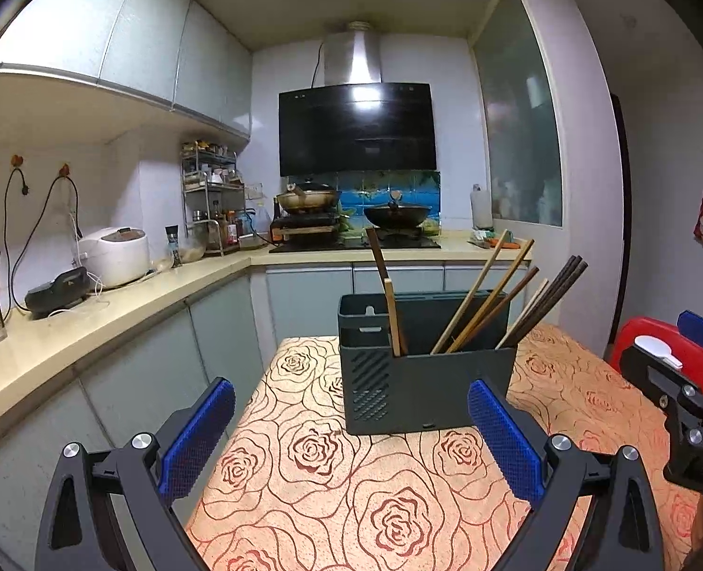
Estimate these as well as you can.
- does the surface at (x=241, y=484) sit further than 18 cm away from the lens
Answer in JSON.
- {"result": true}
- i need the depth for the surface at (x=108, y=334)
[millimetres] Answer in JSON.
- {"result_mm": 440}
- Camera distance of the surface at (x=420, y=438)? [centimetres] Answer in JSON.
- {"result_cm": 31.7}
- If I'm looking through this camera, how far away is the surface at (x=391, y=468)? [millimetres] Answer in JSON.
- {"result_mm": 273}
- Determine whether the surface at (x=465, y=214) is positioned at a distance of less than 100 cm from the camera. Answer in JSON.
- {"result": false}
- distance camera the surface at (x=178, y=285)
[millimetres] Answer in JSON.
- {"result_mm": 733}
